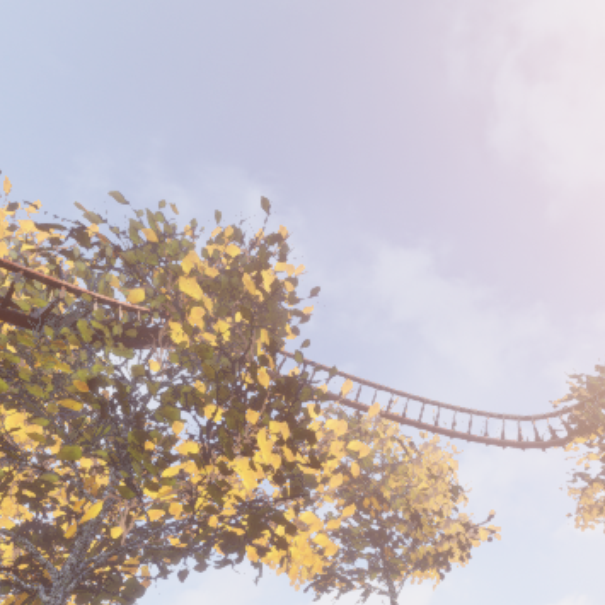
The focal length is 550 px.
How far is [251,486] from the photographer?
1642cm

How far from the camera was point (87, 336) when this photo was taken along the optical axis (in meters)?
14.8

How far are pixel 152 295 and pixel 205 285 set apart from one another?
7.68ft

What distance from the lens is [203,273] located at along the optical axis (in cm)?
2094

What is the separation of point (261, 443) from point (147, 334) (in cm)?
792

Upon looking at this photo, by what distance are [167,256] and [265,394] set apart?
7505 millimetres

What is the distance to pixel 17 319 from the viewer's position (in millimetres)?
16359

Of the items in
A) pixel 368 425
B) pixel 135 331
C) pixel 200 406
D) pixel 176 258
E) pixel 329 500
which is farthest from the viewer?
pixel 368 425

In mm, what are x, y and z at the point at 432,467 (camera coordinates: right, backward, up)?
(7335, -29626, -9195)

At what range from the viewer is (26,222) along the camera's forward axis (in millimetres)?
38255

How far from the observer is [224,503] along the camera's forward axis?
16737mm

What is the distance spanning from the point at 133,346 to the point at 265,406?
23.6 feet

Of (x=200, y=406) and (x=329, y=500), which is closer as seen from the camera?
(x=200, y=406)

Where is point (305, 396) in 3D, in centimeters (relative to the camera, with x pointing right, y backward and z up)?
(23, -1709, -290)

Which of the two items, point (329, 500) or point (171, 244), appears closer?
point (171, 244)

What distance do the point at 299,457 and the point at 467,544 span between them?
11314 millimetres

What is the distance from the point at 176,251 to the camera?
20.9 metres

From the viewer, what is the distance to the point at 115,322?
1949 cm

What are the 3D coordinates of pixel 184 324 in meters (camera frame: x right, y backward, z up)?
(-3.17, -16.21, -0.63)

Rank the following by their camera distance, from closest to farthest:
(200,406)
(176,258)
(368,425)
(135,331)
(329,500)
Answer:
(200,406)
(135,331)
(176,258)
(329,500)
(368,425)

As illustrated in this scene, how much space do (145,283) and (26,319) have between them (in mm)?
5594

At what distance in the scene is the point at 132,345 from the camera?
66.5 feet
